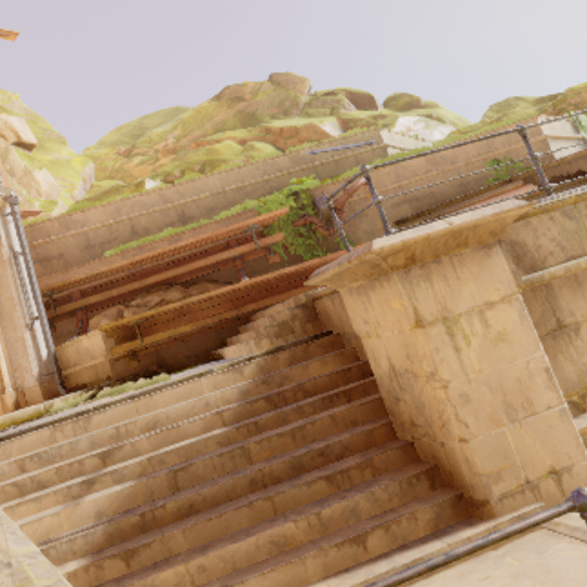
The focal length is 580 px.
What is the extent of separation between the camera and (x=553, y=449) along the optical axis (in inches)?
219

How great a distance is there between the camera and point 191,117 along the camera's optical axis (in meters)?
27.6

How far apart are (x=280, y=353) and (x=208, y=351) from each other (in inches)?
155

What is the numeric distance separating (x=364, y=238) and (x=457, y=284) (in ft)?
29.2

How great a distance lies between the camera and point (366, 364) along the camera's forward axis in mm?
7270

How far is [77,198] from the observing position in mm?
22504

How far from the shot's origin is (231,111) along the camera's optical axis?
27565 mm

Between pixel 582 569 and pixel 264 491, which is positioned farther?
pixel 264 491

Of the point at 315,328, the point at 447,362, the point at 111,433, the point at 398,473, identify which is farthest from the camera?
the point at 315,328

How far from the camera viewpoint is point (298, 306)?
27.2 ft

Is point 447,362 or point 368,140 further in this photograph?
point 368,140

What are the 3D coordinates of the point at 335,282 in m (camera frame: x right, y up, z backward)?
(0.39, 0.14, -6.29)

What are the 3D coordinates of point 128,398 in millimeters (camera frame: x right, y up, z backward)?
(-2074, -1297, -7106)

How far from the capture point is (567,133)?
640 inches

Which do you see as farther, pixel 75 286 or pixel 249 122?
pixel 249 122

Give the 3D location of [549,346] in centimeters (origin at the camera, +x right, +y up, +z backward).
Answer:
(249, -49, -651)

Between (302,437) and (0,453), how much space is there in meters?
3.40

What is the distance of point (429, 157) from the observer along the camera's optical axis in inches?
576

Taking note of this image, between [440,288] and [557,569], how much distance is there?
2181mm

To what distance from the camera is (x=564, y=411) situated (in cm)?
566

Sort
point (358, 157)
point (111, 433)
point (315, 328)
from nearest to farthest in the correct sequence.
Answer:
point (111, 433) → point (315, 328) → point (358, 157)

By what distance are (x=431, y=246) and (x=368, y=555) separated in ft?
8.60

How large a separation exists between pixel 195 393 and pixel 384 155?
11521mm
